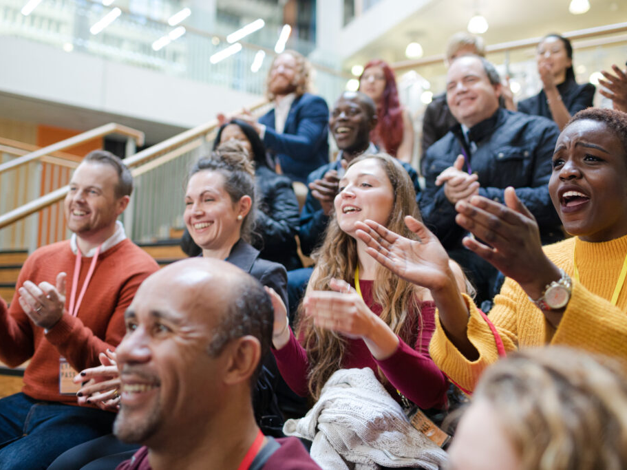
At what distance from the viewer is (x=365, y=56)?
11.8 meters

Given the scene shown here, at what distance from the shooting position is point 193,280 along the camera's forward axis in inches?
49.5

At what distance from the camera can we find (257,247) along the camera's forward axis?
124 inches

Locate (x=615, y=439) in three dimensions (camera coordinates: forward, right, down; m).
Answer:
(0.62, 0.34, 0.23)

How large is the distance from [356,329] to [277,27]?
601 inches

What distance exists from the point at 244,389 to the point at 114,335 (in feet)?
4.10

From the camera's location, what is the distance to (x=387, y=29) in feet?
35.1

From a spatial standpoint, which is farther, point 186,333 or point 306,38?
point 306,38

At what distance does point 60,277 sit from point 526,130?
227cm

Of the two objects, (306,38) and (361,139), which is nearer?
(361,139)

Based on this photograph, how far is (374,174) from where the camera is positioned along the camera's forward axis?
222cm

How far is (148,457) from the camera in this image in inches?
51.1

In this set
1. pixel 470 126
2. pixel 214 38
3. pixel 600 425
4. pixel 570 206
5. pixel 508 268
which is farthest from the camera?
pixel 214 38

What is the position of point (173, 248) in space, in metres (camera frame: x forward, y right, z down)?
(4.57, -1.16, 0.11)

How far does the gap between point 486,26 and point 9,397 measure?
27.0ft

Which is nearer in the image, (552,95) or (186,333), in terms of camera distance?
(186,333)

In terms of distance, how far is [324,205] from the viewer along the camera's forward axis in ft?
9.37

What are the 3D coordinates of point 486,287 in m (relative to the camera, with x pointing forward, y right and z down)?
(2.72, 0.85, 0.26)

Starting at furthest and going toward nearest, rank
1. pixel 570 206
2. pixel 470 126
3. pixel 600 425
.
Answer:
1. pixel 470 126
2. pixel 570 206
3. pixel 600 425

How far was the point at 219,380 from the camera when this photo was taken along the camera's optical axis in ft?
4.00

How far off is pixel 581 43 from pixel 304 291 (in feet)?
16.2

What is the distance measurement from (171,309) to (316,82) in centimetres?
917

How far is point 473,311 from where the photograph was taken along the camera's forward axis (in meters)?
1.50
